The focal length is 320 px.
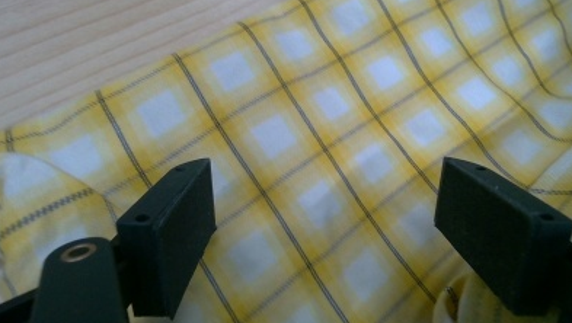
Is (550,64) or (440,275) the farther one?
(550,64)

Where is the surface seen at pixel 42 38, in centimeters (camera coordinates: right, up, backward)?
(-11.0, 5.6, -14.5)

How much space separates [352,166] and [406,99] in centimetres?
4.0

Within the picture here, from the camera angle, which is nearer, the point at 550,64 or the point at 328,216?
the point at 328,216

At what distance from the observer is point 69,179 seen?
97 mm

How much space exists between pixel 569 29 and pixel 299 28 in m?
0.15

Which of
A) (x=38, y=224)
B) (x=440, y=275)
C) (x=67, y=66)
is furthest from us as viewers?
(x=67, y=66)

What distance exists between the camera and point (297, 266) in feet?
0.36

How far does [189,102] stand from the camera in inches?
4.49

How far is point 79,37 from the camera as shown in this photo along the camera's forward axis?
147mm

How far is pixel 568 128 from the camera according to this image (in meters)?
0.13

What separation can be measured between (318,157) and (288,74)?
0.04m

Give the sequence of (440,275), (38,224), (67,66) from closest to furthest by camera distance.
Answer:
(38,224), (440,275), (67,66)

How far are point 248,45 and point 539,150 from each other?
0.13 m

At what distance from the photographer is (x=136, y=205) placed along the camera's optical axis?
6.8cm

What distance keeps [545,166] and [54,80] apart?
0.21 m

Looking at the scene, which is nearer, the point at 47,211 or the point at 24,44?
the point at 47,211

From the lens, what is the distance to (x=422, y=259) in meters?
0.12

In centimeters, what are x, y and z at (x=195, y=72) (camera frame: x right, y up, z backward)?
(-3.3, 3.3, -11.6)

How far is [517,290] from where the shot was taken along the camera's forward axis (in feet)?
0.21

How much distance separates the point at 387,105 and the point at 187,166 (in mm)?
88

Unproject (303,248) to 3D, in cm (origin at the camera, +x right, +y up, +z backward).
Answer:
(0.6, -3.0, -11.2)

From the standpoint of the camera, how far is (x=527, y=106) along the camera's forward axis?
5.42 inches
